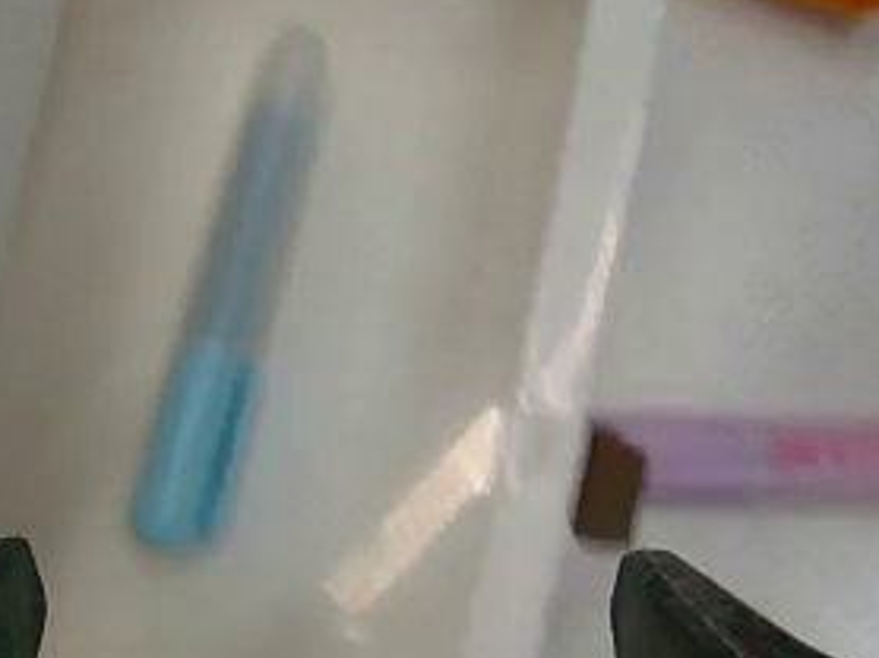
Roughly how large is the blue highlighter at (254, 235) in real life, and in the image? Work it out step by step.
Actual span ≈ 12.2 cm
Edge pixels: (170, 548), (309, 32)
Apparent span = √((309 − 170)² + (548 − 32)²) = 534 px
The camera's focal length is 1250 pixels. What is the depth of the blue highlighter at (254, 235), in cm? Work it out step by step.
Depth = focal length × actual span ÷ apparent span = 1250 × 12.2 ÷ 534 = 28.6 cm
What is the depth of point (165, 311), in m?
0.281
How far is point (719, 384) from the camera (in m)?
0.355
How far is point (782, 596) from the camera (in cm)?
34.4
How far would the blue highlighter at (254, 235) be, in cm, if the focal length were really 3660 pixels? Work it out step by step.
Depth = focal length × actual span ÷ apparent span = 3660 × 12.2 ÷ 534 = 83.6 cm
